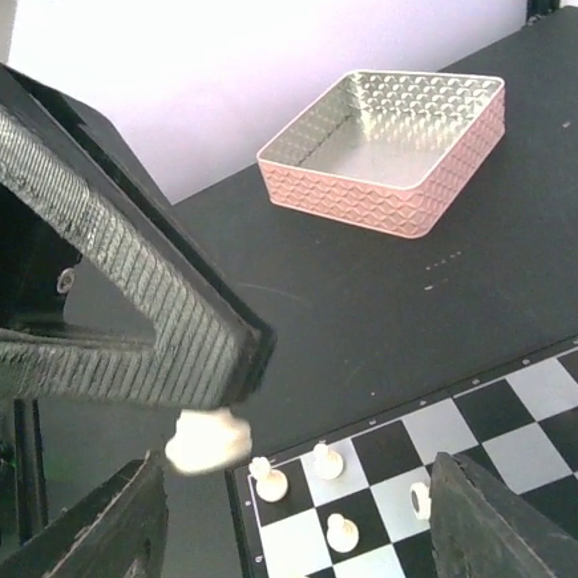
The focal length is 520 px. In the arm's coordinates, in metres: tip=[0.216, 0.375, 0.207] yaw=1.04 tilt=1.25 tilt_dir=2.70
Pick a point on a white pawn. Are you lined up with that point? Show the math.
White pawn: at (271, 482)
Going straight down, the gripper lands: below the picture
Gap right in the picture ~ -0.059 m
Gap up in the picture ~ 0.089 m
Picture right, in the arm's axes = (cos(yaw), sin(yaw)) = (cos(1.04), sin(1.04)) = (0.506, 0.862)
Picture up, in the arm's axes = (-sin(yaw), cos(yaw)) = (-0.862, 0.506)
Move = gap right * picture right + gap up * picture up = -0.059 * (0.506, 0.862) + 0.089 * (-0.862, 0.506) = (-0.107, -0.006) m
Goal = tip + move = (0.216, 0.375) + (-0.107, -0.006) = (0.109, 0.369) m
Length of the move = sqrt((-0.107)**2 + (-0.006)**2) = 0.107 m
Lined up (within 0.02 m)? 0.107 >= 0.02, so no
